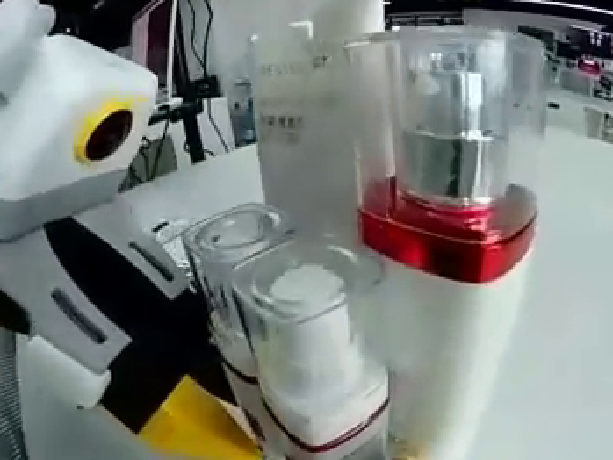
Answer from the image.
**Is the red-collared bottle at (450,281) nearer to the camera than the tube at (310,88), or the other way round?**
Out of the tube at (310,88) and the red-collared bottle at (450,281), closest to the camera is the red-collared bottle.

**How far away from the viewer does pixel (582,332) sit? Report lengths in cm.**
The camera is separated from pixel (582,332) by 18.9 cm.

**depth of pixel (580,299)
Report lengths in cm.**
Pixel (580,299) appears at a camera distance of 21.8 cm.

